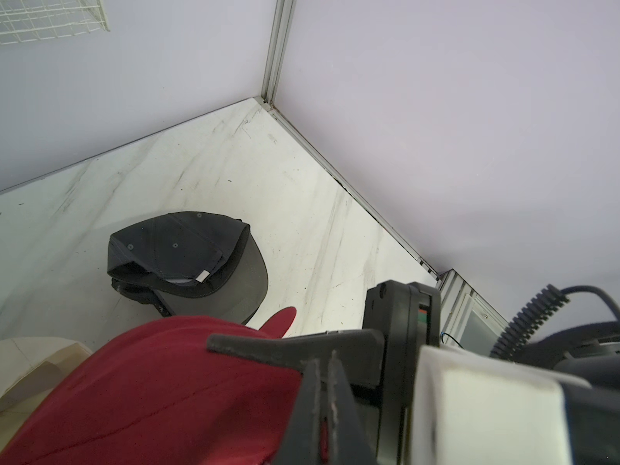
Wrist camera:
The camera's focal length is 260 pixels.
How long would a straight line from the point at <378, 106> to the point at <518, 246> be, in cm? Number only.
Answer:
44.7
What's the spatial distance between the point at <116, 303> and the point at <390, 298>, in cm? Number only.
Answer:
47.9
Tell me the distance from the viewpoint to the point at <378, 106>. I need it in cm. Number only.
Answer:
61.3
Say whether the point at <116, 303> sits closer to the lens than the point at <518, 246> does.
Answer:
Yep
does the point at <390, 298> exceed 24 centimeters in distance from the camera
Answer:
Nope
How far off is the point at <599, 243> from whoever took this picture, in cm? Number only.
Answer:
46.9
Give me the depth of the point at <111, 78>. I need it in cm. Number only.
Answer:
47.9
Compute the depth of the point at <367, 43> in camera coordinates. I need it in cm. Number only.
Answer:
55.5
